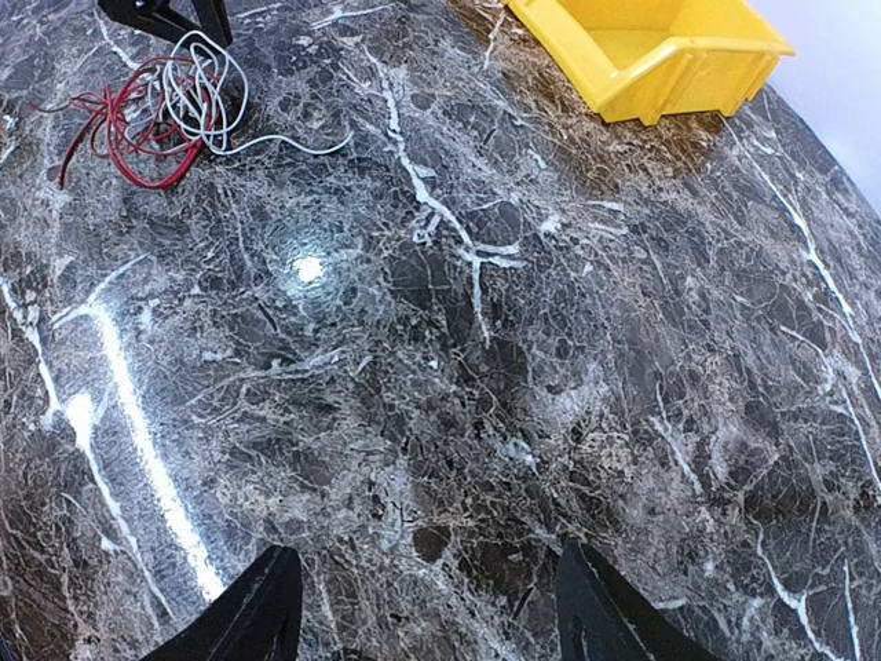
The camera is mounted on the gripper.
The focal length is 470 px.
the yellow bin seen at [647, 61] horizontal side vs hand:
right
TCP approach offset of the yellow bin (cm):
19.7
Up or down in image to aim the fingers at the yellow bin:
up
